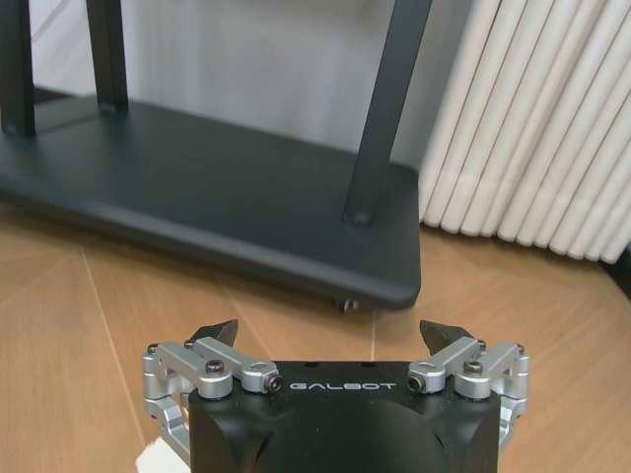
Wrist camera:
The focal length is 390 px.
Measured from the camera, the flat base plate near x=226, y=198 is 45 cm away.
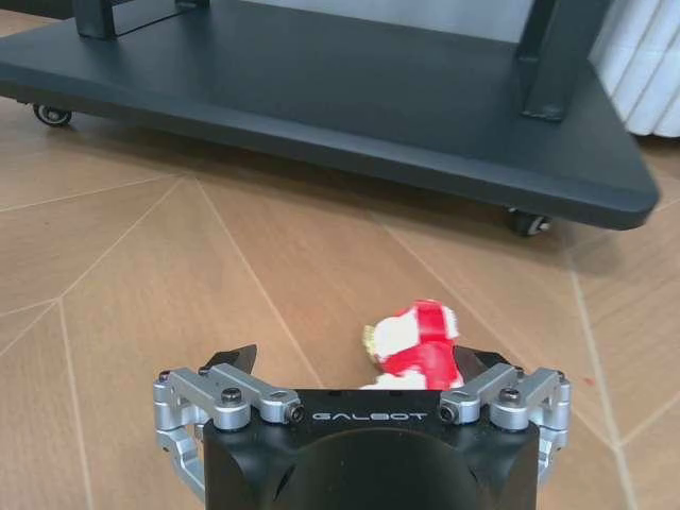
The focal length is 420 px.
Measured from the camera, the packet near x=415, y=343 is 25 cm away.
